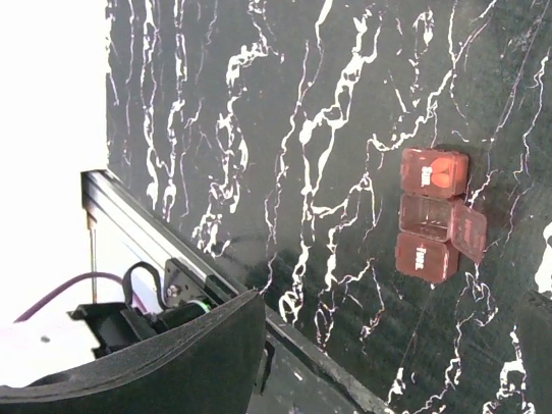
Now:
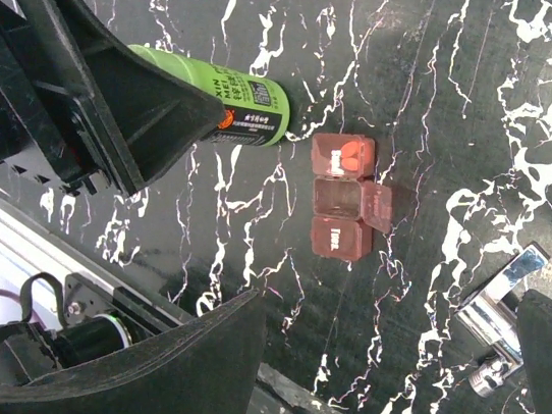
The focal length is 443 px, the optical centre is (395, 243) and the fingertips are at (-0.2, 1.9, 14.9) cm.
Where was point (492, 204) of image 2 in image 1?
out of view
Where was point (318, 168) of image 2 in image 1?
[406, 185]
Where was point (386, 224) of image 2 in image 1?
[476, 252]
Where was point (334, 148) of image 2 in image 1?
[425, 164]
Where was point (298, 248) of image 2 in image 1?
[381, 259]
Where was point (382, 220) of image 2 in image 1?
[473, 249]
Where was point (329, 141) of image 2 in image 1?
[420, 157]
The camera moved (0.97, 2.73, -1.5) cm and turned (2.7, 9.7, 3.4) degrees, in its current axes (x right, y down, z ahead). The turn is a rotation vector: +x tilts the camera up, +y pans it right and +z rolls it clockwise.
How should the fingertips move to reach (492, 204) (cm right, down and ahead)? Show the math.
Match in image 1: out of view, so can't triangulate
Depth by eye ≈ 28.1 cm
Right of the camera = (x - centre x) * depth / focal length = (492 - 395) * 28.1 / 443 = 6.2 cm
Down from the camera = (y - centre y) * depth / focal length = (204 - 243) * 28.1 / 443 = -2.5 cm
Offset = (right, down, depth) - fingertips = (6.2, -2.5, 28.1) - (-0.2, 1.9, 14.9) = (6.4, -4.4, 13.2) cm
Between the fingers? no
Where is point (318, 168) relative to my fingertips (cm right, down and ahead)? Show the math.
Match in image 1: (406, 185)
Lens distortion: small
With the camera's turn undone = (406, 185) rotated by (-2.7, -9.7, -3.4) degrees = (328, 207)
Parallax in y = 207 - 168 = 39 px
Pixels from centre = 207 - 243 = -36 px
Depth = (focal length * move down - pixels from centre * move ahead) / parallax = (443 * 2.73 - (-36) * (-1.5)) / 39 = (1209.39 - 54) / 39 = 1155.39 / 39 = 29.6 cm
Right of the camera = (x - centre x) * depth / focal length = (318 - 395) * 29.6 / 443 = -5.1 cm
Down from the camera = (y - centre y) * depth / focal length = (168 - 243) * 29.6 / 443 = -5.0 cm
Offset = (right, down, depth) - fingertips = (-5.1, -5.0, 29.6) - (-0.2, 1.9, 14.9) = (-4.9, -6.9, 14.7) cm
Between the fingers? no
